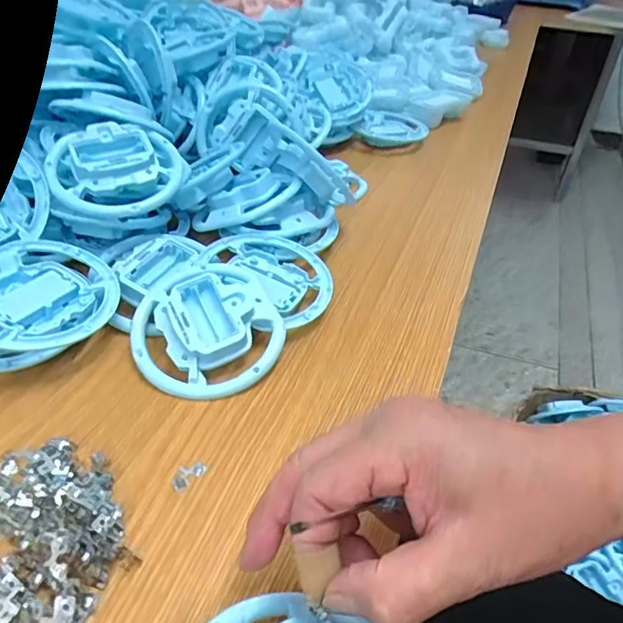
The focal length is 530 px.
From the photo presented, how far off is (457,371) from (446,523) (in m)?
1.293

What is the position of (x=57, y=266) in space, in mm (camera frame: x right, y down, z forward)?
(-185, -33, 384)

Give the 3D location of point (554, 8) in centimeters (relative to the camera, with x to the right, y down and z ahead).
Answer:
(59.0, -73.4, 127.7)

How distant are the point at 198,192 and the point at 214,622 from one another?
0.336m

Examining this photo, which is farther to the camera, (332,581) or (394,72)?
(394,72)

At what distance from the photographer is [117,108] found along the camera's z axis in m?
0.453

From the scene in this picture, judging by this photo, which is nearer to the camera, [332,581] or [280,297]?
[332,581]

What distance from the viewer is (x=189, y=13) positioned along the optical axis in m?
0.609

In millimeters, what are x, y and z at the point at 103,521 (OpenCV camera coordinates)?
(-104, 106, 264)

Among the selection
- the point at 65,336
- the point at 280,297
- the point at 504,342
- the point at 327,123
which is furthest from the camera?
the point at 504,342

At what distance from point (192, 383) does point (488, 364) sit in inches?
49.90

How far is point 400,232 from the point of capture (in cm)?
51.5

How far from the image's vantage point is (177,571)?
10.04 inches

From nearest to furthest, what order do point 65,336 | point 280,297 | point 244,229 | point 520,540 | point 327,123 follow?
point 520,540 < point 65,336 < point 280,297 < point 244,229 < point 327,123

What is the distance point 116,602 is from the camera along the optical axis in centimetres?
24.2

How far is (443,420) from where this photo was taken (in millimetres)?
205

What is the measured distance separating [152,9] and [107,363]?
1.499 feet

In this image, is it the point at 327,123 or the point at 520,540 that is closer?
the point at 520,540

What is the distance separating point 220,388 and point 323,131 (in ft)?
1.314

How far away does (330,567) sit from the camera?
202 mm

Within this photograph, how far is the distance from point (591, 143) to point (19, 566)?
250.9cm

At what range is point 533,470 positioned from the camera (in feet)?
0.630

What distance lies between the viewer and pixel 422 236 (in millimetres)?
514
